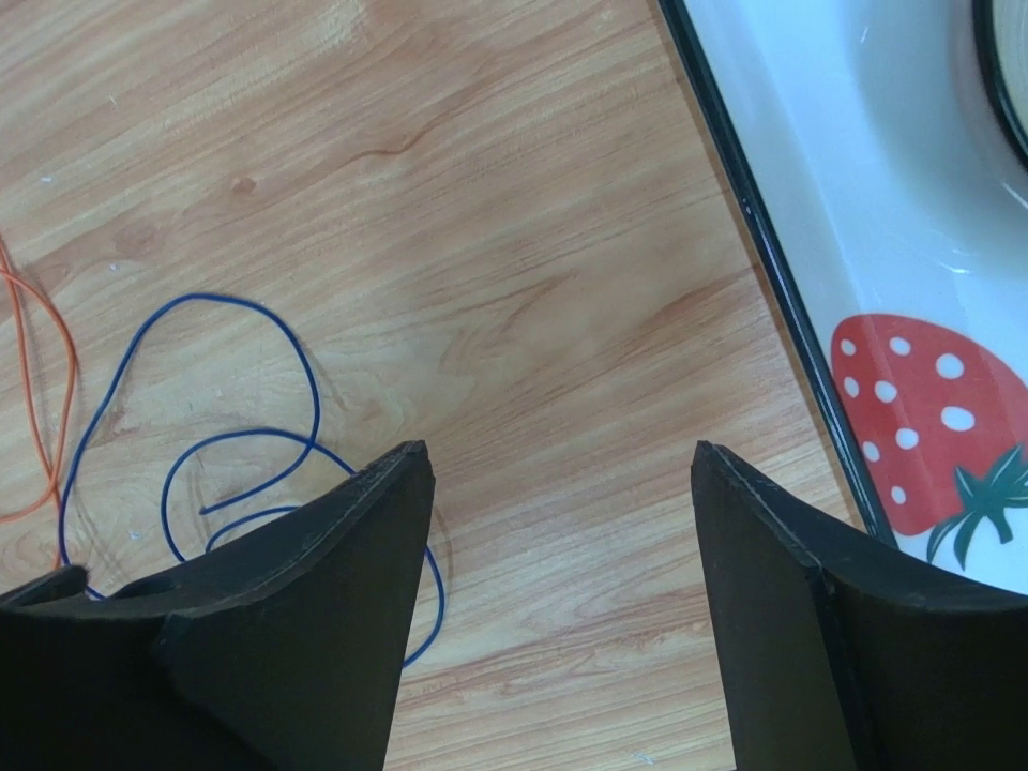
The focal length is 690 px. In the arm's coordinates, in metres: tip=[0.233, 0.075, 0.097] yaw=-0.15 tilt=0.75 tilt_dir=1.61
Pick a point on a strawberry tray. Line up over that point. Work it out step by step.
Strawberry tray: at (916, 242)
Going straight down, the gripper lands at: (608, 397)
Gap right in the picture ≈ 0.093 m
Gap up in the picture ≈ 0.049 m
Picture right, in the arm's axes = (cos(yaw), sin(yaw)) = (cos(-0.15), sin(-0.15)) = (0.989, -0.149)
Picture up, in the arm's axes = (-sin(yaw), cos(yaw)) = (0.149, 0.989)
Move = gap right × picture right + gap up × picture up = 0.093 × (0.989, -0.149) + 0.049 × (0.149, 0.989) = (0.099, 0.035) m
Goal = tip + move = (0.233, 0.075) + (0.099, 0.035) = (0.332, 0.110) m
Distance to move = √(0.099² + 0.035²) = 0.105 m
Lined up before moving (within 0.02 m)? 0.105 ≥ 0.02, so no
